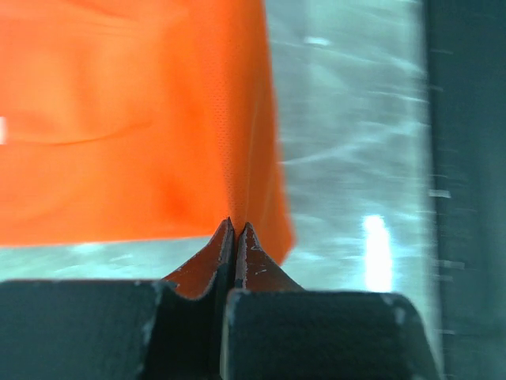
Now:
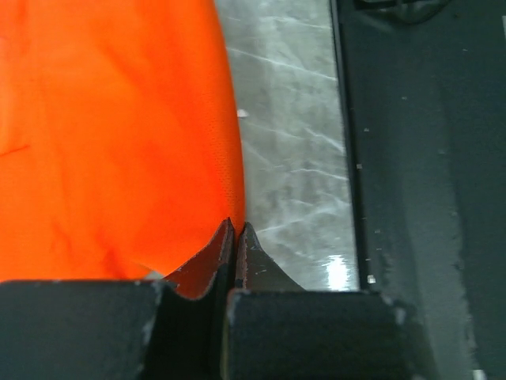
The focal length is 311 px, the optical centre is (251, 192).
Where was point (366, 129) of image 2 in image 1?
[450, 52]
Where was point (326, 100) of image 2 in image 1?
[402, 23]
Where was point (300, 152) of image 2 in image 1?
[377, 77]
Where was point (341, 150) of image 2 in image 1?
[418, 73]
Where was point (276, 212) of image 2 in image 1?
[353, 136]
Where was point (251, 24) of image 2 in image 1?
out of view
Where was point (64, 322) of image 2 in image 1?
on the gripper
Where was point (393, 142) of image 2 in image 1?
[475, 62]
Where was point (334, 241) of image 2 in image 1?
[410, 162]
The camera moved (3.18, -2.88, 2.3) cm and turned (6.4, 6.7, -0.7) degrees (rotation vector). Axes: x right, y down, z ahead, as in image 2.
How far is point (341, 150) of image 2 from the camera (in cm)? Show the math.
In image 1: (418, 73)
Lens distortion: small
Corrected for the turn = (418, 73) rotated by (-6.4, -6.7, 0.7) degrees = (370, 118)
Parallax in y = 118 - 150 = -32 px
Pixels from centre = 118 - 192 = -74 px
Depth = (focal length * move down - pixels from centre * move ahead) / parallax = (311 * (-2.88) - (-74) * 2.3) / (-32) = (-895.68 - (-170.2)) / (-32) = -725.48 / (-32) = 22.7 cm
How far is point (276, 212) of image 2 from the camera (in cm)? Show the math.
In image 1: (353, 136)
Lens distortion: small
Corrected for the turn = (353, 136) rotated by (-6.4, -6.7, 0.7) degrees = (313, 173)
Parallax in y = 173 - 212 = -39 px
Pixels from centre = 173 - 192 = -19 px
Depth = (focal length * move down - pixels from centre * move ahead) / parallax = (311 * (-2.88) - (-19) * 2.3) / (-39) = (-895.68 - (-43.7)) / (-39) = -851.98 / (-39) = 21.8 cm
